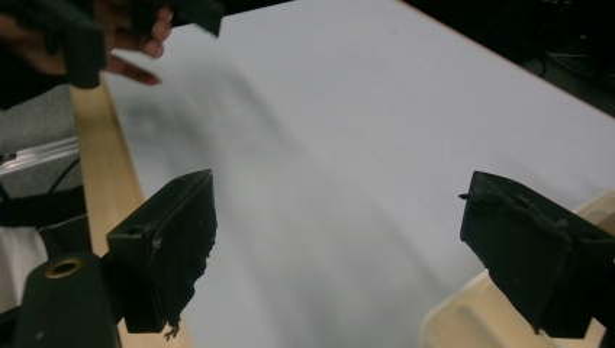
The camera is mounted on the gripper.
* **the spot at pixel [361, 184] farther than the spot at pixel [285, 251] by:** 4.4 cm.
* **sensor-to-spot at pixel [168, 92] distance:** 39.4 cm.
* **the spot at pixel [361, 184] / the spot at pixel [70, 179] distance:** 117.9 cm.
